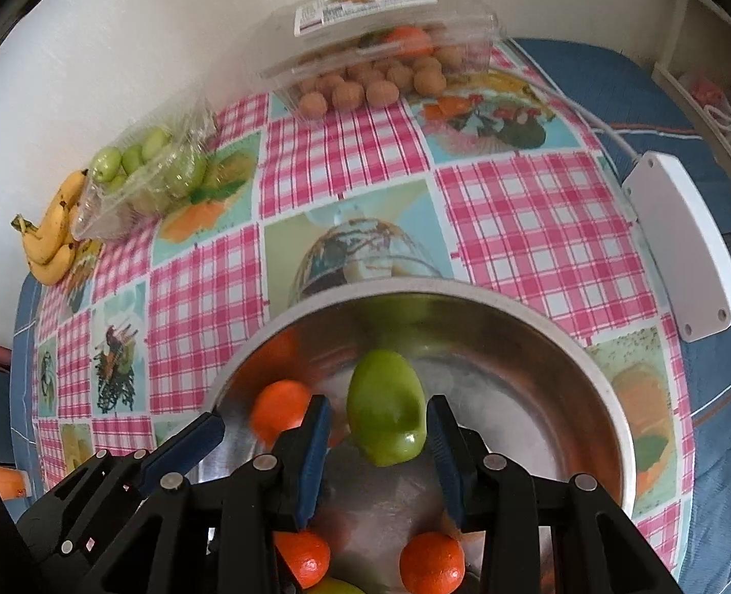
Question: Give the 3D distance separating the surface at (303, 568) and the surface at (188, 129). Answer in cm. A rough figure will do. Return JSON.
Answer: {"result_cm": 32}

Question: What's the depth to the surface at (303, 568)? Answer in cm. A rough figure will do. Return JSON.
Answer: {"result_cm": 11}

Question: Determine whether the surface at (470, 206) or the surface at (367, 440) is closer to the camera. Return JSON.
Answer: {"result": "surface at (367, 440)"}

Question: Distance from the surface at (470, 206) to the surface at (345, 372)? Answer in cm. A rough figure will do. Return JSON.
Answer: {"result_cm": 12}

